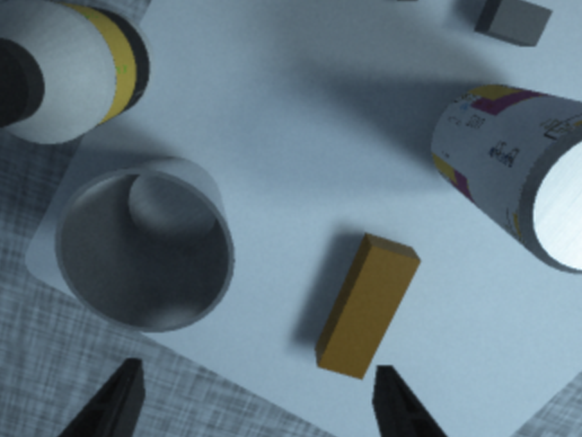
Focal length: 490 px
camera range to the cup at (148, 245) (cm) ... 31.6
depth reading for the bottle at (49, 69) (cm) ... 17.7
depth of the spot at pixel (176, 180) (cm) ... 23.0
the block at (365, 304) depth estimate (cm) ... 32.5
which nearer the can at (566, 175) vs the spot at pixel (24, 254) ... can at (566, 175)
